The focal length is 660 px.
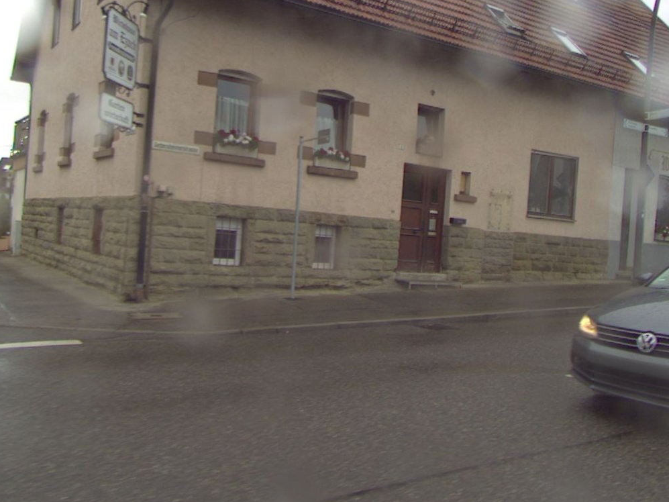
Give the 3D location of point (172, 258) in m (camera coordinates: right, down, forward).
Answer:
(-2.76, 0.12, 11.06)

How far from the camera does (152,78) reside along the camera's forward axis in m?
10.7

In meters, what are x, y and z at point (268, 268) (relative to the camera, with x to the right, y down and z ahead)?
(-1.23, 0.31, 12.13)

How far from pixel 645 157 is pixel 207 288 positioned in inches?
534

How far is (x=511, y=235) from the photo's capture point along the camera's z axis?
16.0 m

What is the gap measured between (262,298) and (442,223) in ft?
17.1

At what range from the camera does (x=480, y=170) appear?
15344mm

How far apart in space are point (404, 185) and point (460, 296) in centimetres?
462

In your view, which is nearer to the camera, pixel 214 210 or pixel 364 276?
pixel 214 210

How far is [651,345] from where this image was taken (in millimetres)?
5160

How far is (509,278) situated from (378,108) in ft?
16.7

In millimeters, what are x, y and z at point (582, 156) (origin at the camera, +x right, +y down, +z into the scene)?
(6294, -2332, 17450)

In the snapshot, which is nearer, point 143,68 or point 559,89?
point 143,68

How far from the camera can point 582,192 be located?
17512 mm

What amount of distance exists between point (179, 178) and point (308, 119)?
2.86m

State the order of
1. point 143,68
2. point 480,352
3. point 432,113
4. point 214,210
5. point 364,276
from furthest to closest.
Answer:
point 432,113 > point 364,276 > point 214,210 > point 143,68 > point 480,352

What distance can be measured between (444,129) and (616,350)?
32.2ft

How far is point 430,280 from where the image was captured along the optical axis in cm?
1406

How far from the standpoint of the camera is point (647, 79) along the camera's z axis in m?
16.5

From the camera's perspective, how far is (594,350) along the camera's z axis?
539 centimetres

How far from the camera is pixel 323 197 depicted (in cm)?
1284

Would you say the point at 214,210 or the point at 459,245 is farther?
the point at 459,245

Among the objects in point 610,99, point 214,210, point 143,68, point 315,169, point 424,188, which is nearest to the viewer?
point 143,68
